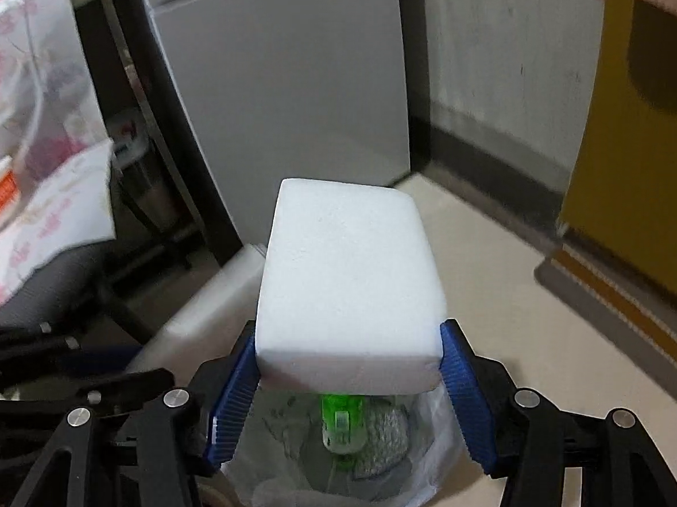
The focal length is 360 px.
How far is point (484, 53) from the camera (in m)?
0.660
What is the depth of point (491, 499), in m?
0.422
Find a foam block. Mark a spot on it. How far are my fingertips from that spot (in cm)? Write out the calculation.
Where the fingertips would meet: pixel (352, 338), depth ≈ 12.9 cm
Foam block: pixel (351, 308), depth ≈ 11.8 cm
Ahead = object depth - fingertip depth = 11.8 - 12.9 = -1.1 cm
Right of the fingertips ≈ -0.1 cm
Down from the fingertips ≈ -1.4 cm
Distance = √(ahead² + right² + down²) = √((-1.1)² + (-0.1)² + (-1.4)²) = 1.8 cm
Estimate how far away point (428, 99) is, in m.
0.886
